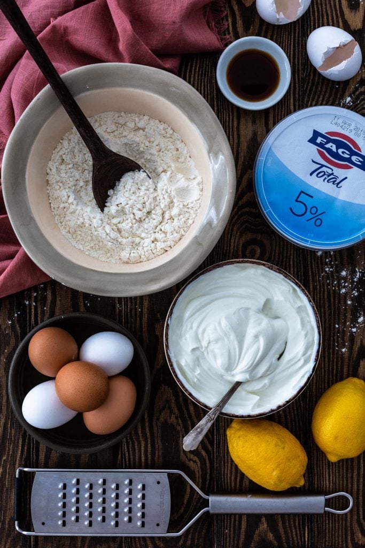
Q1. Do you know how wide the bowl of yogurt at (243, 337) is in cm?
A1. Roughly 16.5 centimetres.

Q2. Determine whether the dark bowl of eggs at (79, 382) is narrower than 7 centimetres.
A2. No.

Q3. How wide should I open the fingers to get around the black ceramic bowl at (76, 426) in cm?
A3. Roughly 15.0 centimetres.

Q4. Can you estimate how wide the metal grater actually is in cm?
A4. Roughly 7.1 centimetres.

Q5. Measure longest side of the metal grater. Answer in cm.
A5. Roughly 36.5 centimetres.

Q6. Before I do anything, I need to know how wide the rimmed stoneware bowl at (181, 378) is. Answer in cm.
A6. Roughly 16.5 centimetres.

